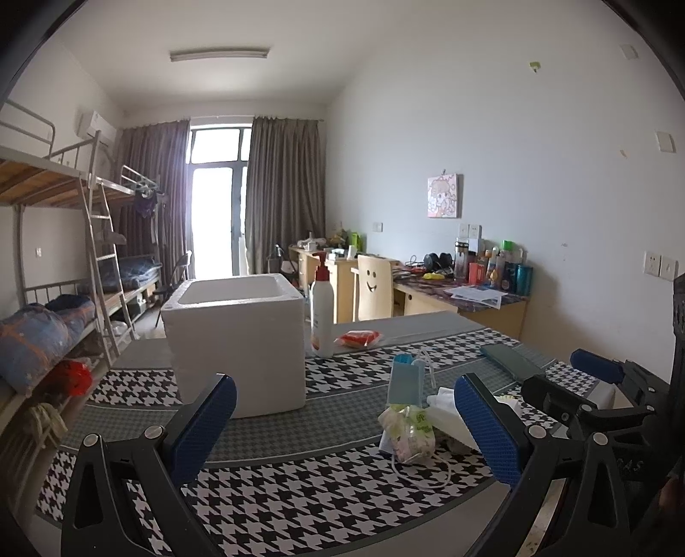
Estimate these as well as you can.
deeper of the blue face mask @ (405, 381) and the crumpled plastic bag @ (408, 433): blue face mask
the spot at pixel (322, 342) observed depth (meters): 0.49
the white foam box @ (236, 340) camera range (meters): 0.28
camera depth of the pump bottle @ (322, 316) (meters): 0.48
the spot at pixel (290, 236) depth value (meters): 3.77
